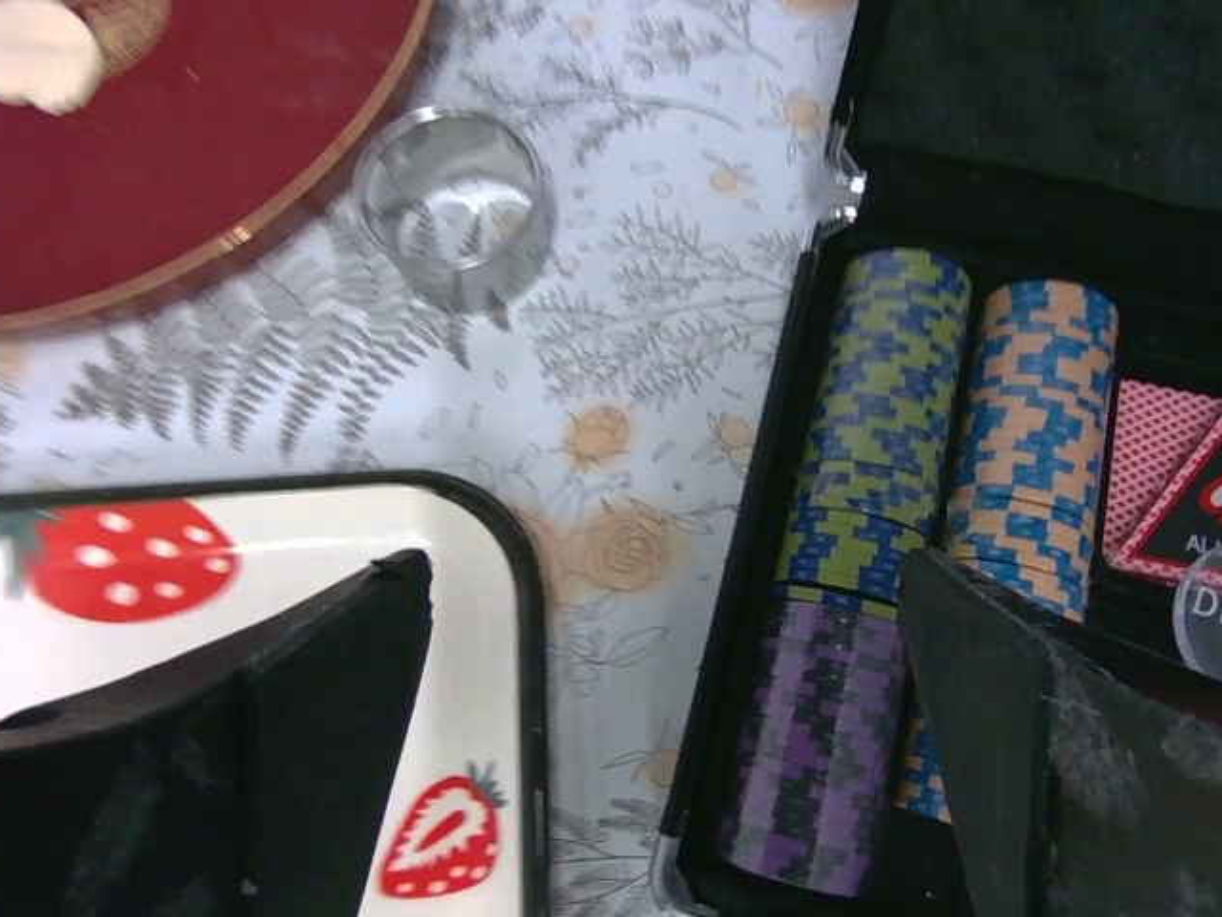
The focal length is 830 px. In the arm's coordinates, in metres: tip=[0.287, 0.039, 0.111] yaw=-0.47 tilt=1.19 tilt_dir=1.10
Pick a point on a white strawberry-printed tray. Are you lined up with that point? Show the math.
White strawberry-printed tray: at (21, 600)
Spot straight below the gripper: (675, 638)
Offset right in the picture ≈ -0.206 m
Offset up in the picture ≈ 0.012 m
Picture right, in the arm's axes = (cos(yaw), sin(yaw)) = (cos(-0.47), sin(-0.47)) = (0.892, -0.453)
Picture up, in the arm's axes = (-sin(yaw), cos(yaw)) = (0.453, 0.892)
Move = offset right × picture right + offset up × picture up = -0.206 × (0.892, -0.453) + 0.012 × (0.453, 0.892) = (-0.178, 0.104) m
Goal = tip + move = (0.287, 0.039) + (-0.178, 0.104) = (0.109, 0.143) m
Distance to move = √((-0.178)² + 0.104²) = 0.206 m
Lined up (within 0.02 m)? 0.206 ≥ 0.02, so no
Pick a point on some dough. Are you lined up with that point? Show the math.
Dough: at (21, 46)
Spot straight below the gripper: (675, 638)
Offset right in the picture ≈ -0.248 m
Offset up in the picture ≈ 0.224 m
Picture right, in the arm's axes = (cos(yaw), sin(yaw)) = (cos(-0.47), sin(-0.47)) = (0.892, -0.453)
Picture up, in the arm's axes = (-sin(yaw), cos(yaw)) = (0.453, 0.892)
Move = offset right × picture right + offset up × picture up = -0.248 × (0.892, -0.453) + 0.224 × (0.453, 0.892) = (-0.120, 0.312) m
Goal = tip + move = (0.287, 0.039) + (-0.120, 0.312) = (0.167, 0.351) m
Distance to move = √((-0.120)² + 0.312²) = 0.334 m
Lined up (within 0.02 m)? 0.334 ≥ 0.02, so no
